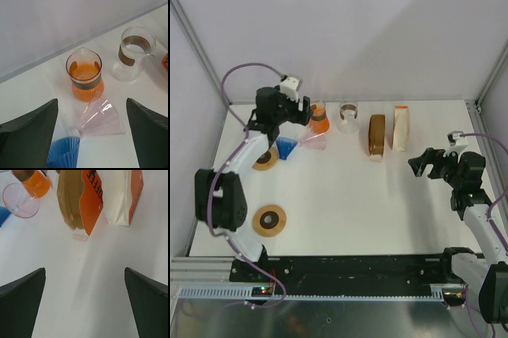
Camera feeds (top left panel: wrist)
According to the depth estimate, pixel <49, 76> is 41 cm from the camera.
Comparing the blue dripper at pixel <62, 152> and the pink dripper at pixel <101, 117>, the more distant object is the pink dripper.
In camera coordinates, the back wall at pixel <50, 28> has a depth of 36 cm.
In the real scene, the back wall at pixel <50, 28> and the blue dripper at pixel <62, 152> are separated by 30 cm, point to point.
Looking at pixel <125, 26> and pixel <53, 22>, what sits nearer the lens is pixel <53, 22>.
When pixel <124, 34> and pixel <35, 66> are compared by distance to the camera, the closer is pixel <124, 34>.
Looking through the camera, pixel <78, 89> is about 33 cm away.
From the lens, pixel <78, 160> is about 32 cm away.
